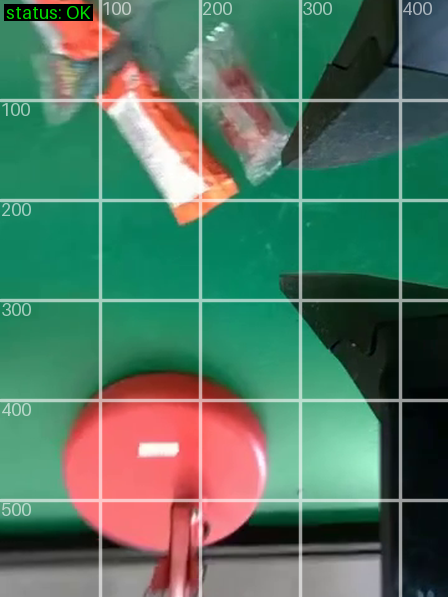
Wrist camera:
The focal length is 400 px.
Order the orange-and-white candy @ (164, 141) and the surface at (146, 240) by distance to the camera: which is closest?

orange-and-white candy @ (164, 141)

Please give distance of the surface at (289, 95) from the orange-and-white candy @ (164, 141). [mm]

74

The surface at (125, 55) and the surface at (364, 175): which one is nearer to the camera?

surface at (125, 55)

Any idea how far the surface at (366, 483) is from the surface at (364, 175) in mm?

246

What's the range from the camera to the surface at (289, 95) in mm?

211

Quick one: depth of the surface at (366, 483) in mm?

337

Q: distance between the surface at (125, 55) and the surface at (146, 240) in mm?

104

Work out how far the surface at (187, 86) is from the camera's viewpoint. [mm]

210

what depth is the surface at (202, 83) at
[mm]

209

